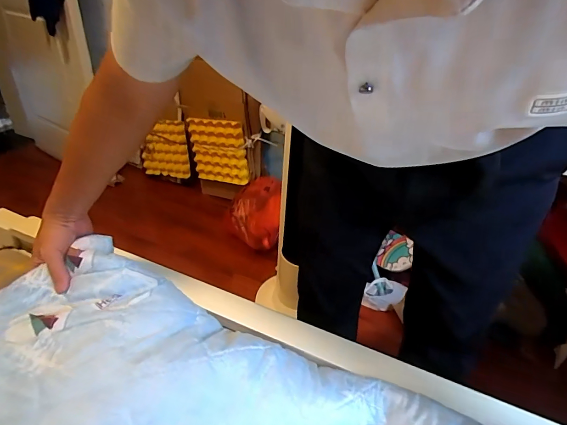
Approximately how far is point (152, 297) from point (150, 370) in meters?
0.114

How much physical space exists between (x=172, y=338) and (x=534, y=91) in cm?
49.2

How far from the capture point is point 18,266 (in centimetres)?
74.4

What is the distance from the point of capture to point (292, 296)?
1.234 metres

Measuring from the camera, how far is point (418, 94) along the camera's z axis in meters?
0.238

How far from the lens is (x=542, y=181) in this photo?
482mm

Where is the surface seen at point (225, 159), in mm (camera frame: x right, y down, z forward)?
(-266, -242, 1656)

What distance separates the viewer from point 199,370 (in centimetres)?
46.9

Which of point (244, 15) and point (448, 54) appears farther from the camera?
point (244, 15)

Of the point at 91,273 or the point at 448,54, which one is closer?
the point at 448,54

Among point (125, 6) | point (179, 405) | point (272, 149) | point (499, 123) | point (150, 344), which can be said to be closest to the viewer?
point (499, 123)

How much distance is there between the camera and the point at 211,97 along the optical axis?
5.161 ft

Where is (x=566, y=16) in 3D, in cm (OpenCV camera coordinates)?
(13.9, -9.7, 17.8)

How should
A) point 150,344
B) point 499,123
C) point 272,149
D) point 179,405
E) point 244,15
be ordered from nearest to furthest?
point 499,123 → point 244,15 → point 179,405 → point 150,344 → point 272,149

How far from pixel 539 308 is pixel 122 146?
51.34 inches

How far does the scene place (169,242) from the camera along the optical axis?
5.723 ft

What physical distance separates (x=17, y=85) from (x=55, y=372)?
212.7 centimetres

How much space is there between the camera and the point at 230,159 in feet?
5.386

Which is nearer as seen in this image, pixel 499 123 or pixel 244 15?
pixel 499 123

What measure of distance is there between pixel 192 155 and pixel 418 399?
1541 millimetres

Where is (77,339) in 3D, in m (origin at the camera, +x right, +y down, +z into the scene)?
(-0.269, 0.166, 0.479)

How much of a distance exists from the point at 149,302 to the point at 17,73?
7.279 ft

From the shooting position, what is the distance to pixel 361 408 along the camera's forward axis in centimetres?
50.2
